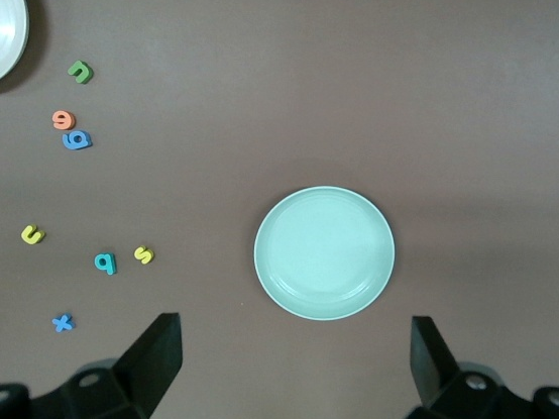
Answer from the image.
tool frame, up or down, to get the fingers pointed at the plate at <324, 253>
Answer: down
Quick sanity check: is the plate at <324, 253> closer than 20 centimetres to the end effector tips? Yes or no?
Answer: no
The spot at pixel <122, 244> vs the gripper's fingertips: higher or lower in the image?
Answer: higher
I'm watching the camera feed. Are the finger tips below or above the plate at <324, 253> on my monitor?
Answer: below
